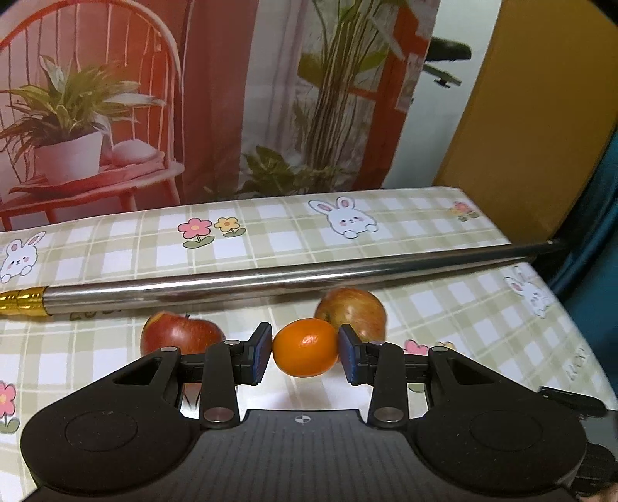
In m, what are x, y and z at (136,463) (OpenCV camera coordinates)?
(-0.033, 0.040, 0.040)

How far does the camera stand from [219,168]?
0.522 metres

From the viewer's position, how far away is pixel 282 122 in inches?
19.75

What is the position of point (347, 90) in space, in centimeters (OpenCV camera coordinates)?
(8.3, -33.2, 49.4)

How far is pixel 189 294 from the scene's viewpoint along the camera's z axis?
237 mm

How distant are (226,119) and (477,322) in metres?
0.495

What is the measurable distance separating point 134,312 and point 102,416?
21.2 centimetres

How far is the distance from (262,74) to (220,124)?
116 millimetres

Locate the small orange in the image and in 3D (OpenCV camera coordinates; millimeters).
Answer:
[304,347], at (0, 41, 133)

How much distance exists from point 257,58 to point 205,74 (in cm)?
9.0

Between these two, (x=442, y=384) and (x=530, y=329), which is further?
(x=530, y=329)

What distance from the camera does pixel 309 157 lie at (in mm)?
580

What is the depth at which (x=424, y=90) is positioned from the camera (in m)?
0.762

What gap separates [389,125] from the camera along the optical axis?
1.941 feet

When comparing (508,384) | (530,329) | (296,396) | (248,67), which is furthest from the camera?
(248,67)

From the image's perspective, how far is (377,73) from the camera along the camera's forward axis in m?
0.483

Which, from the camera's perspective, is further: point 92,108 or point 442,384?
point 92,108

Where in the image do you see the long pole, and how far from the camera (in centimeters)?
[270, 279], 25.8 centimeters

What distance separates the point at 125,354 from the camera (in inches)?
8.01
